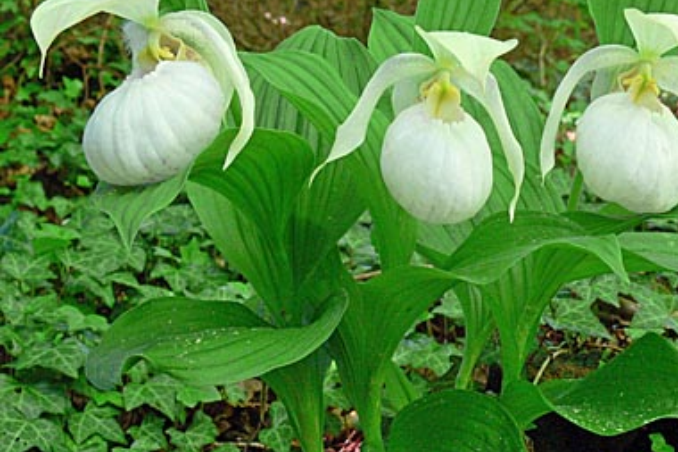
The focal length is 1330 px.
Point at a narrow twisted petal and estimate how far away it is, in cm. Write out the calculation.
Location: (220, 65)
Edges: (191, 11), (250, 136)
Span in pixels = √((250 - 191)² + (136 - 11)²) = 138 px
True span ≈ 5.2 cm
Distance from the camera = focal length × true span / span in pixels = 1330 × 5.2 / 138 = 50.1 cm
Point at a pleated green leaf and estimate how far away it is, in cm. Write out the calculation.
Location: (204, 342)
Edges: (90, 352), (330, 333)
Span in pixels = √((330 - 90)² + (352 - 333)²) = 241 px
True span ≈ 9.4 cm
Distance from the camera = focal length × true span / span in pixels = 1330 × 9.4 / 241 = 51.9 cm
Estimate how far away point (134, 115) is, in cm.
47.3
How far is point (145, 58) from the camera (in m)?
0.502
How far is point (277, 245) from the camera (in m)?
0.547
